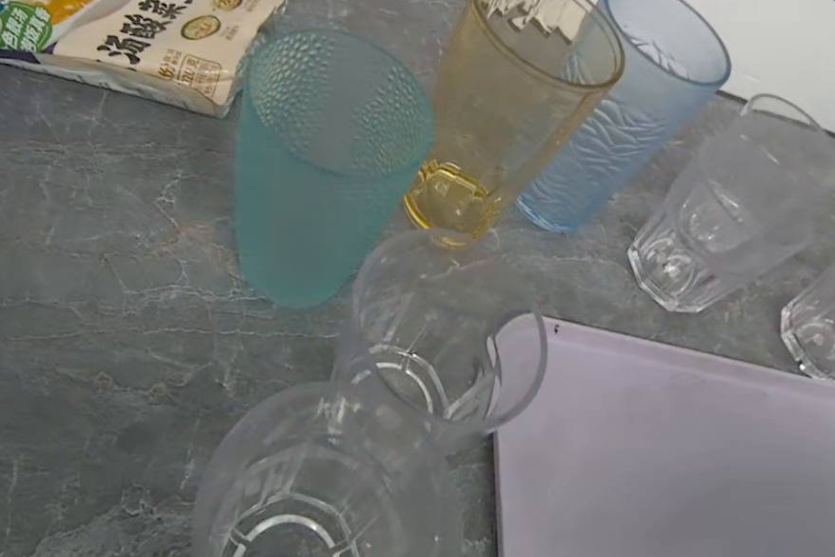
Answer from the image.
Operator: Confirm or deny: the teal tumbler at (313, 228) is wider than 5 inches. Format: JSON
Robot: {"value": false}
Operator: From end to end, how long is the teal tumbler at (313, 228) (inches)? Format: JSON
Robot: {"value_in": 4.9}
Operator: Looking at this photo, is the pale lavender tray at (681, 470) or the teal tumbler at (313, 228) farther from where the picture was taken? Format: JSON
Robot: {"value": "pale lavender tray"}
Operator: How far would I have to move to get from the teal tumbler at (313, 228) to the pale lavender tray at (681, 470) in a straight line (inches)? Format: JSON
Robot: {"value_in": 9.8}
